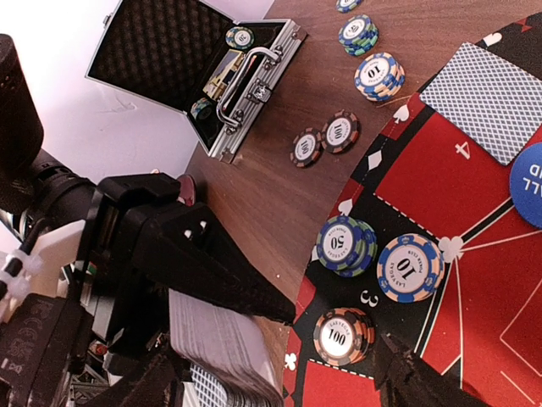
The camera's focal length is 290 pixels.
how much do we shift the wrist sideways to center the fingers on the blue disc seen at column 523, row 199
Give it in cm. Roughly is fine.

right 13

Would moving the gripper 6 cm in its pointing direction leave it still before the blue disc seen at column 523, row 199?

no

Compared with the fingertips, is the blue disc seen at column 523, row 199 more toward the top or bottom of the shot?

top

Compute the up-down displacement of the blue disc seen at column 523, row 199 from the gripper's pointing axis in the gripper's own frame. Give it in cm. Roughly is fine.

up 4

